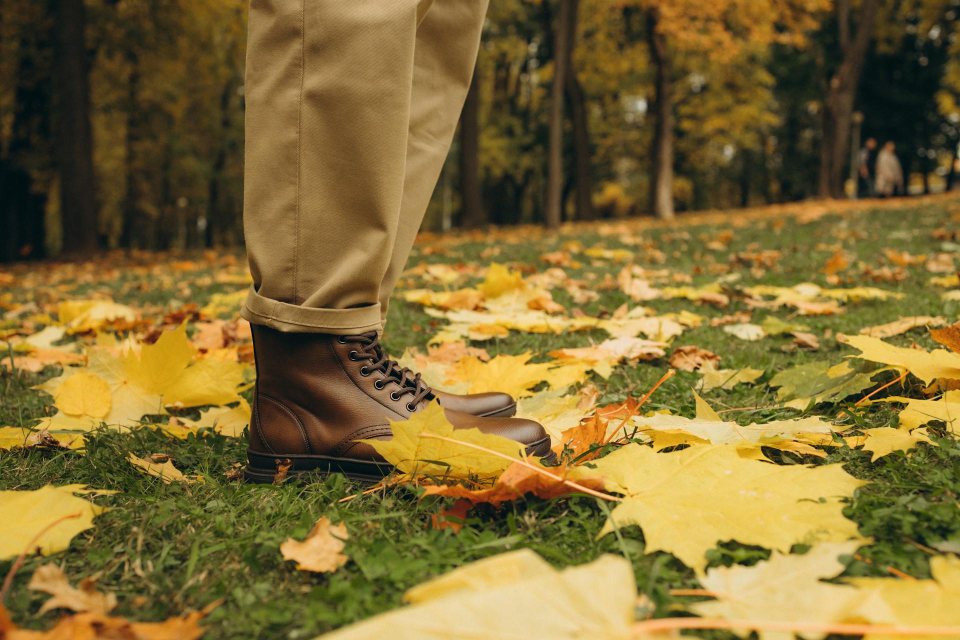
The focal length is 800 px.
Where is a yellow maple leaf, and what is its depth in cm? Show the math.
Position in the image: (723, 501)
Endpoints: (583, 472), (855, 524)
Size in the image = √((855 - 583)² + (524 - 472)²) = 277 px
Actual size ≈ 21.4 cm
Distance from the camera = focal length · actual size / size in the image = 800 · 21.4 / 277 = 61.8 cm
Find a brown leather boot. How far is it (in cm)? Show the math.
Position in the image: (342, 405)
Endpoints: (255, 396), (549, 437)
Size in the image = √((549 - 255)² + (437 - 396)²) = 297 px
Actual size ≈ 28.6 cm
Distance from the camera = focal length · actual size / size in the image = 800 · 28.6 / 297 = 77.0 cm
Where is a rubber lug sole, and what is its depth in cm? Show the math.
Position in the image: (344, 464)
Endpoints: (243, 473), (554, 453)
Size in the image = √((554 - 243)² + (473 - 453)²) = 312 px
Actual size ≈ 30.0 cm
Distance from the camera = focal length · actual size / size in the image = 800 · 30.0 / 312 = 76.9 cm
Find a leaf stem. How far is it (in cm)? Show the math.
Position in the image: (529, 466)
Endpoints: (421, 434), (619, 499)
Size in the image = √((619 - 421)² + (499 - 434)²) = 208 px
Actual size ≈ 16.8 cm
Distance from the camera = focal length · actual size / size in the image = 800 · 16.8 / 208 = 64.6 cm
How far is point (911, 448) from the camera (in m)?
0.719
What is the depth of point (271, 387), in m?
0.779
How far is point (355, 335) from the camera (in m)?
0.767
